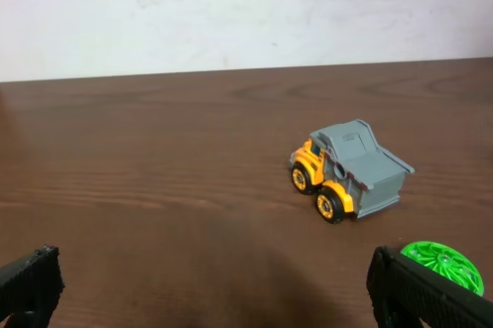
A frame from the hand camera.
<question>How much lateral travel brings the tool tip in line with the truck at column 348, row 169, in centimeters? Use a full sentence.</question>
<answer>The lateral offset of the truck at column 348, row 169 from the gripper fingertips is 11.5 centimeters to the right.</answer>
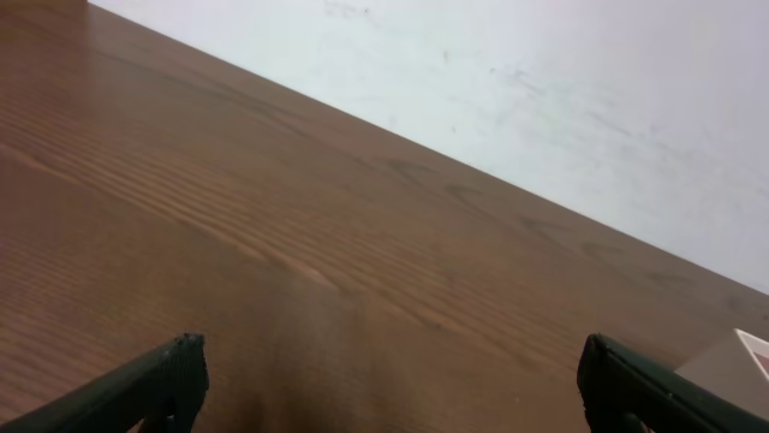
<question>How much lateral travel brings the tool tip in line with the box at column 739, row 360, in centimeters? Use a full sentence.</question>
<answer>The lateral offset of the box at column 739, row 360 from the gripper fingertips is 25.2 centimeters to the right.</answer>
